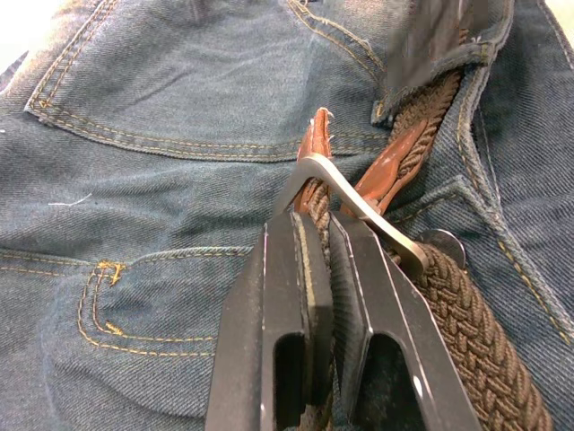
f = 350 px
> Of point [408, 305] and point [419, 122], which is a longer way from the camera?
Looks like point [419, 122].
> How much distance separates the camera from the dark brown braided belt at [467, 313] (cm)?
7.6 cm, roughly.
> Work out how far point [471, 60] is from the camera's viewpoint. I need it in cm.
10.2 cm or so.
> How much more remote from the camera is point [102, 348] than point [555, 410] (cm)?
By about 2.2 cm.
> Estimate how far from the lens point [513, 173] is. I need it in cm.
Approximately 11.1 cm.
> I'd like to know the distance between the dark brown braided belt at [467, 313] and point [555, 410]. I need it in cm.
They're about 3.1 cm apart.
